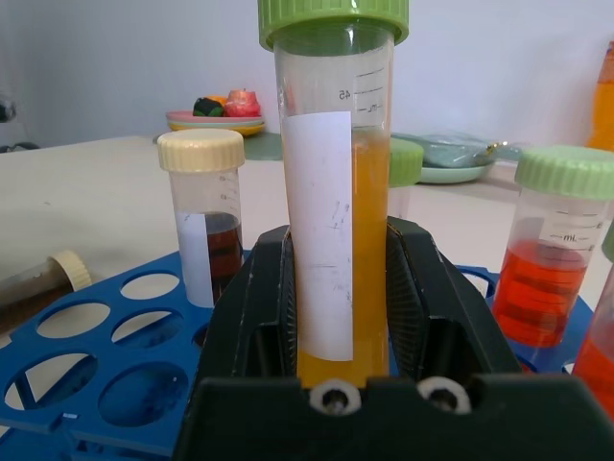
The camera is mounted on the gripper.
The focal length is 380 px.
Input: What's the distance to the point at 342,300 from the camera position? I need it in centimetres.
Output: about 8.8 centimetres
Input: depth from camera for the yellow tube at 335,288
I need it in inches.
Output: about 3.4 inches
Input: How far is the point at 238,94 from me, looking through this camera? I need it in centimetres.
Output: about 76.0 centimetres
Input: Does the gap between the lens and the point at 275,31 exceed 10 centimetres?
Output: no
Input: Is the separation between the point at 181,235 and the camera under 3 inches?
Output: no
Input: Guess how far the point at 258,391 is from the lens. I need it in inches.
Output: about 2.3 inches
